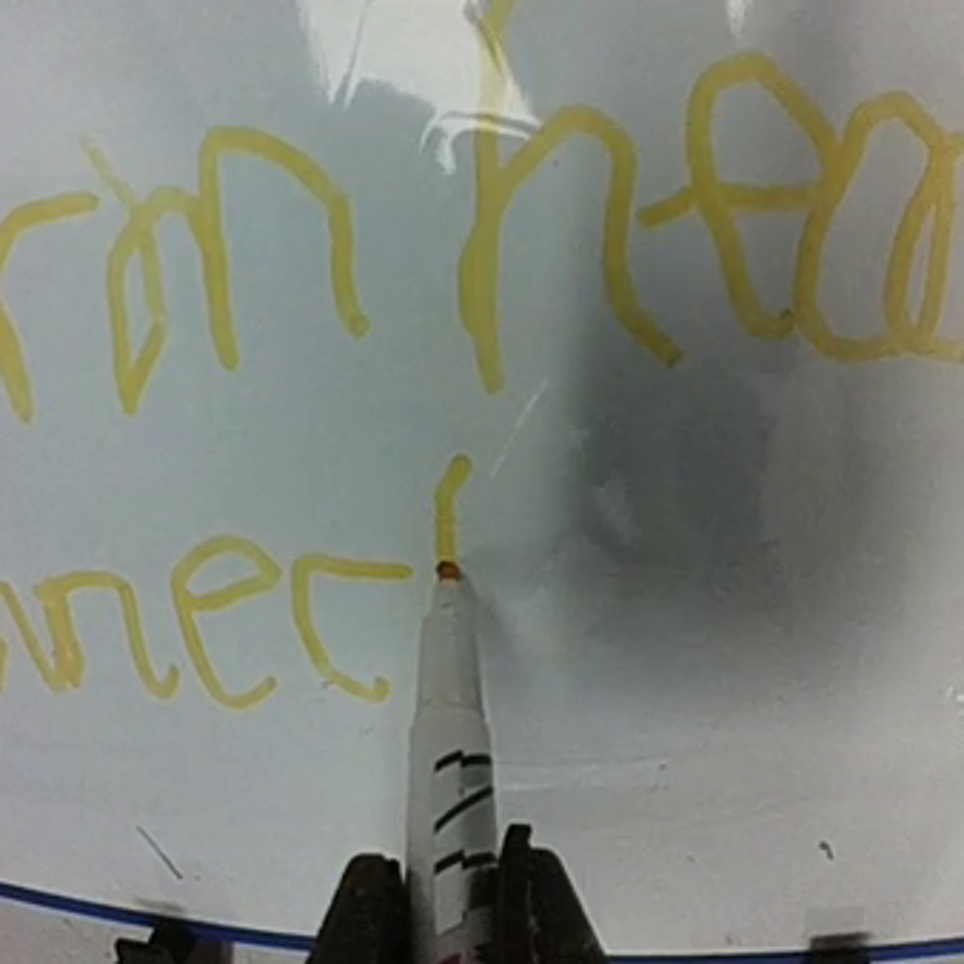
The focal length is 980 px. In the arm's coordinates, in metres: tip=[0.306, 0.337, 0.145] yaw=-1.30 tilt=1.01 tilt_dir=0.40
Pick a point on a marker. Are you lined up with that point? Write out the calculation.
Marker: pixel (452, 848)
Going straight down, the gripper lands at: (566, 902)
Gap right in the picture ~ 0.000 m
Gap up in the picture ~ 0.004 m
Picture right, in the arm's axes = (cos(yaw), sin(yaw)) = (cos(-1.30), sin(-1.30)) = (0.267, -0.964)
Picture up, in the arm's axes = (-sin(yaw), cos(yaw)) = (0.964, 0.267)
Move = gap right * picture right + gap up * picture up = 0.000 * (0.267, -0.964) + 0.004 * (0.964, 0.267) = (0.004, 0.001) m
Target = tip + move = (0.306, 0.337) + (0.004, 0.001) = (0.310, 0.338) m
Distance to move = sqrt(0.004**2 + 0.001**2) = 0.004 m
Lined up (within 0.02 m)? 0.004 < 0.02, so yes
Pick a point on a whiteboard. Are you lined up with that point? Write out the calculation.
Whiteboard: pixel (782, 241)
Going straight down, the gripper lands at: (566, 902)
Gap right in the picture ~ 0.043 m
Gap up in the picture ~ 0.072 m
Picture right, in the arm's axes = (cos(yaw), sin(yaw)) = (cos(-1.30), sin(-1.30)) = (0.267, -0.964)
Picture up, in the arm's axes = (-sin(yaw), cos(yaw)) = (0.964, 0.267)
Move = gap right * picture right + gap up * picture up = 0.043 * (0.267, -0.964) + 0.072 * (0.964, 0.267) = (0.081, -0.022) m
Target = tip + move = (0.306, 0.337) + (0.081, -0.022) = (0.387, 0.315) m
Distance to move = sqrt(0.081**2 + (-0.022)**2) = 0.084 m
Lined up (within 0.02 m)? 0.084 >= 0.02, so no
